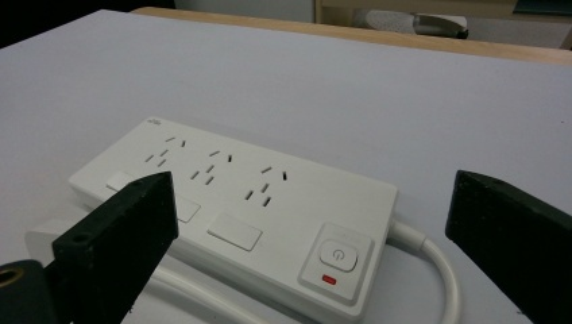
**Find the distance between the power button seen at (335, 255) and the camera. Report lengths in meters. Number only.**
0.148

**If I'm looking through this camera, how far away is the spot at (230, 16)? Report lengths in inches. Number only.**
21.6

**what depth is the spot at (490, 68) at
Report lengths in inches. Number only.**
12.3

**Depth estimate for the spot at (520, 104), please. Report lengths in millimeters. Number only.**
265

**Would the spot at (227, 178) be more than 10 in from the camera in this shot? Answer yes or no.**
No.

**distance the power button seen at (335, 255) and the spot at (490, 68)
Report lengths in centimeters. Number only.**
29.5

